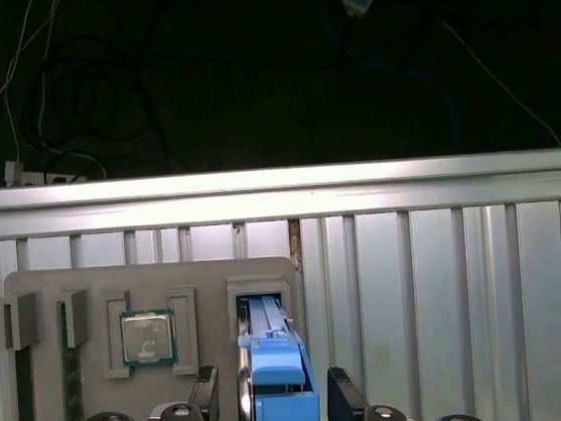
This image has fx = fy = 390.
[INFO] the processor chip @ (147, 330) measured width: 4 centimetres
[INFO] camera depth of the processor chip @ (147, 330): 27 centimetres
